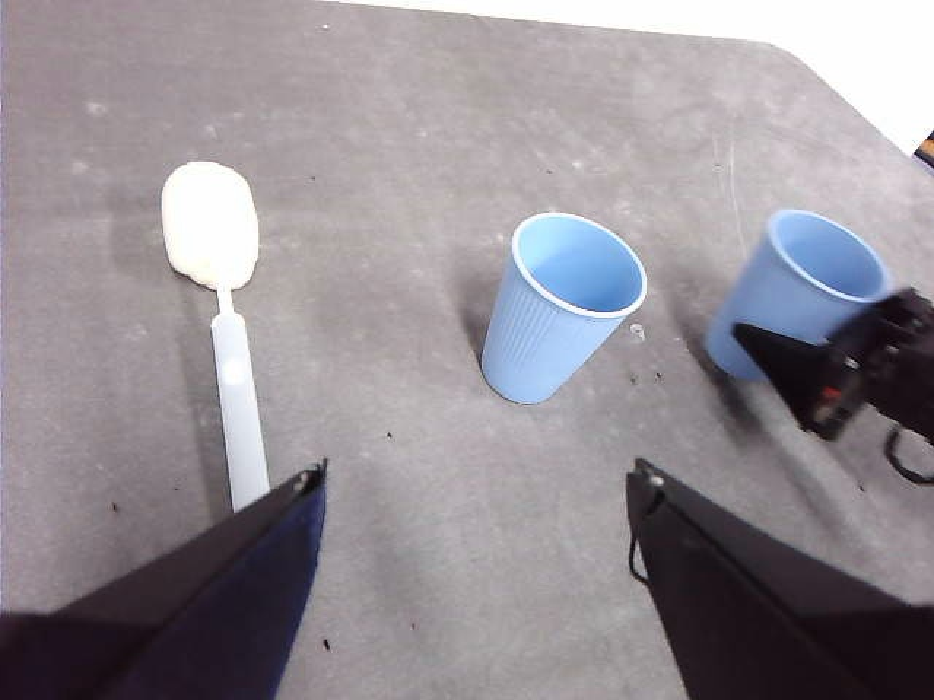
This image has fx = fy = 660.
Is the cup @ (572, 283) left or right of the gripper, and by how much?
Roughly 6.1 cm right for the cup @ (572, 283).
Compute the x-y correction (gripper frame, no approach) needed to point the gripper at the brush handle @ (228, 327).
To center the brush handle @ (228, 327) on the tool axis, the gripper moves 14.4 cm left and 5.0 cm down.
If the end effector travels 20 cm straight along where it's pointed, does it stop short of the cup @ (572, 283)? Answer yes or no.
yes
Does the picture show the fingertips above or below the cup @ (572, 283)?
The fingertips appear below the cup @ (572, 283) in the picture.
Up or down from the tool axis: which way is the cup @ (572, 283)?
In the gripper's own frame, the vertical direction toward the cup @ (572, 283) is down.
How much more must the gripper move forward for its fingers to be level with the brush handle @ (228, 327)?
About 25.6 cm along the axis.
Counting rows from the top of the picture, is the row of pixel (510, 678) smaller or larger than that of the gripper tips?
The row number is larger for pixel (510, 678).
